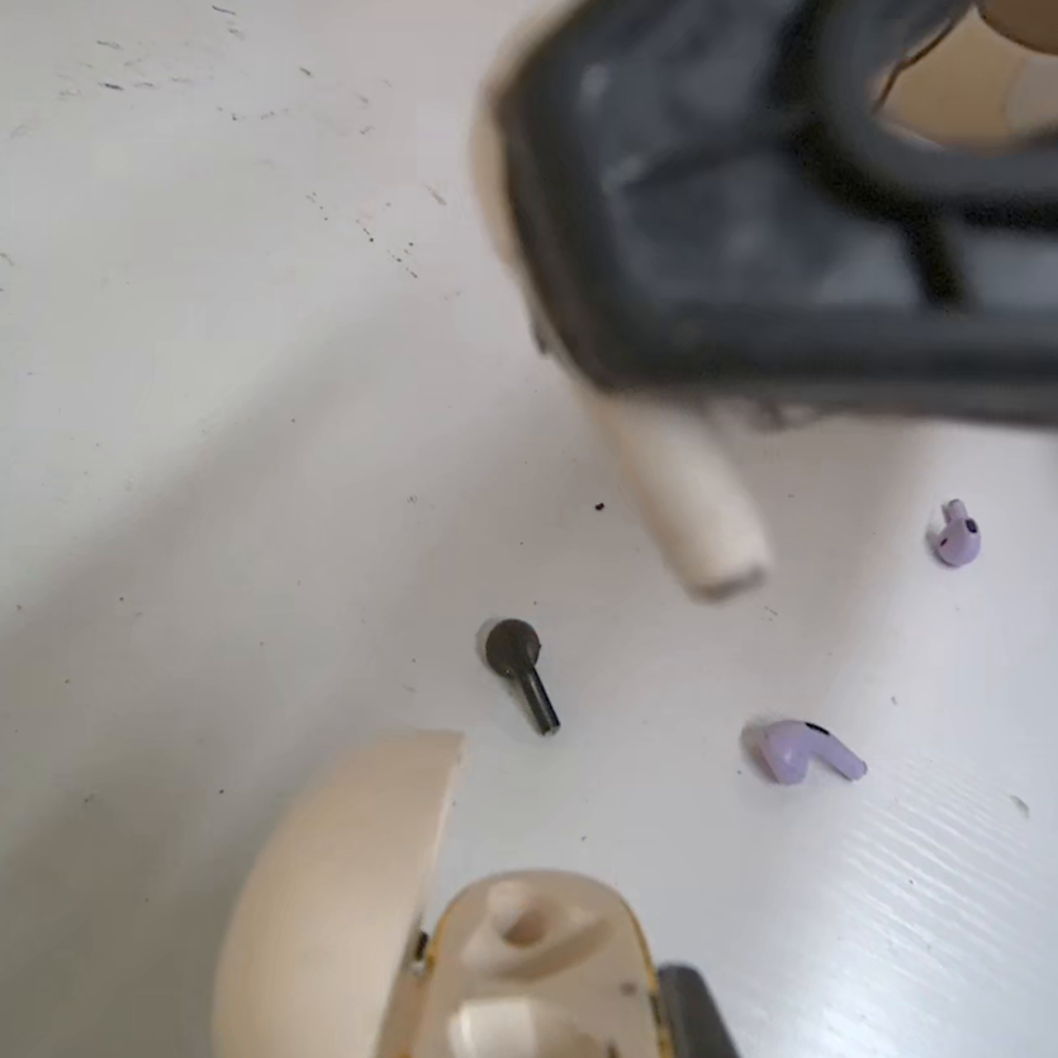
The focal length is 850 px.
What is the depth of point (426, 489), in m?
0.28
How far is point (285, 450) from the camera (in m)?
0.28
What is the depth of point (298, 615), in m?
0.24
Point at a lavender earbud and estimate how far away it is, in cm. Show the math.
Pixel: (787, 743)
Opposite edges: (754, 754), (847, 747)
Span in pixels = sqrt((847 - 754)^2 + (754 - 747)^2) = 93 px
Real span ≈ 2.8 cm
Distance = focal length * real span / span in pixels = 850 * 2.8 / 93 = 25.6 cm
